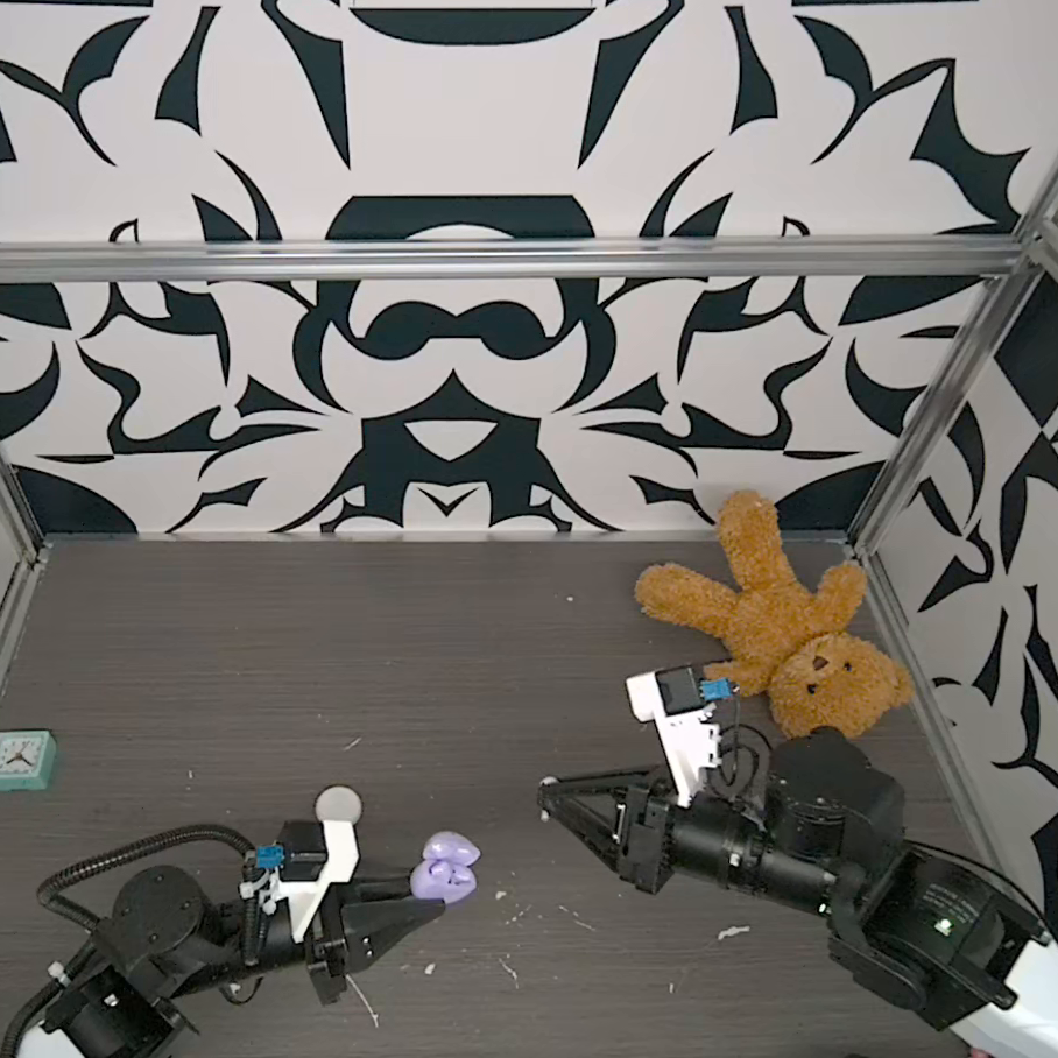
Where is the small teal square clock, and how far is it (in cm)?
(25, 759), 99.0 cm
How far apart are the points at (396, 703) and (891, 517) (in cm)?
74.2
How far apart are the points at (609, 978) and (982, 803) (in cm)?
53.4
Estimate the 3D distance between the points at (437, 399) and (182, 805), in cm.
58.2
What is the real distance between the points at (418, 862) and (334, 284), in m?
0.673
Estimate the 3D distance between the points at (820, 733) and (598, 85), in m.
0.665
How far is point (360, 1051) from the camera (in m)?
0.822
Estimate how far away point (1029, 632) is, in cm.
96.3
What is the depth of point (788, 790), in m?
0.499
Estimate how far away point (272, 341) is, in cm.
105.2
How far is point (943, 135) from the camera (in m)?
0.878
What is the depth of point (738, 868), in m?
0.560
